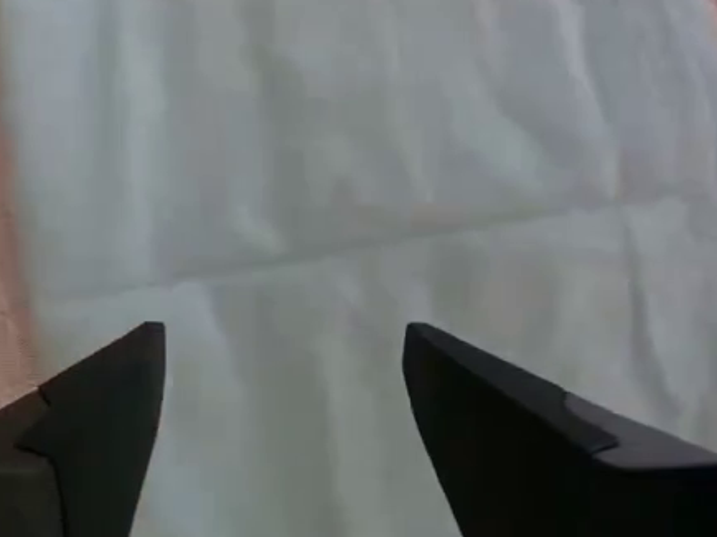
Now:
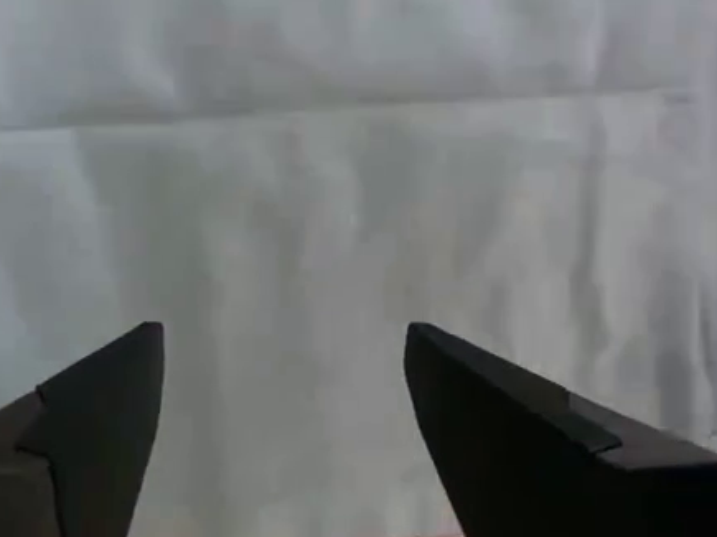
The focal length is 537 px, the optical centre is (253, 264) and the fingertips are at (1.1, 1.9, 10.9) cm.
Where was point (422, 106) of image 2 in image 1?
[477, 229]
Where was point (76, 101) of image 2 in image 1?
[203, 256]
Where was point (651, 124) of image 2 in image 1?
[677, 219]
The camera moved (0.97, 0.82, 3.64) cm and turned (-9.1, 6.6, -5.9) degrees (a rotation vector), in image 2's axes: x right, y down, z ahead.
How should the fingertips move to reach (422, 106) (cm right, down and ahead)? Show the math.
In image 1: (477, 229)
Lens distortion: small
Corrected for the turn = (477, 229) rotated by (9.1, -6.6, 5.9) degrees = (418, 165)
Shift in y = 165 − 106 = 59 px
Pixels from centre = 165 − 264 = -99 px
Depth = (focal length × move down − pixels from centre × move ahead) / shift = (537 × 0.82 − (-99) × 3.64) / 59 = (440.34 − (-360.36)) / 59 = 800.7 / 59 = 13.6 cm
Right of the camera = (x − centre x) × depth / focal length = (422 − 253) × 13.6 / 537 = 4.3 cm
Down from the camera = (y − centre y) × depth / focal length = (106 − 264) × 13.6 / 537 = -4.0 cm
Offset = (right, down, depth) − fingertips = (4.3, -4.0, 13.6) − (1.1, 1.9, 10.9) = (3.2, -5.9, 2.7) cm
Between the fingers? no
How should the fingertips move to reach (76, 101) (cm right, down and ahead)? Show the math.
In image 1: (203, 256)
Lens distortion: small
Corrected for the turn = (203, 256) rotated by (9.1, -6.6, 5.9) degrees = (144, 160)
Shift in x = 144 − 76 = 68 px
Pixels from centre = 144 − 253 = -109 px
Depth = (focal length × move right − pixels from centre × move ahead) / shift = (537 × 0.97 − (-109) × 3.64) / 68 = (520.89 − (-396.76)) / 68 = 917.65 / 68 = 13.5 cm
Right of the camera = (x − centre x) × depth / focal length = (76 − 253) × 13.5 / 537 = -4.4 cm
Down from the camera = (y − centre y) × depth / focal length = (101 − 264) × 13.5 / 537 = -4.1 cm
Offset = (right, down, depth) − fingertips = (-4.4, -4.1, 13.5) − (1.1, 1.9, 10.9) = (-5.5, -6.0, 2.6) cm
Between the fingers? no
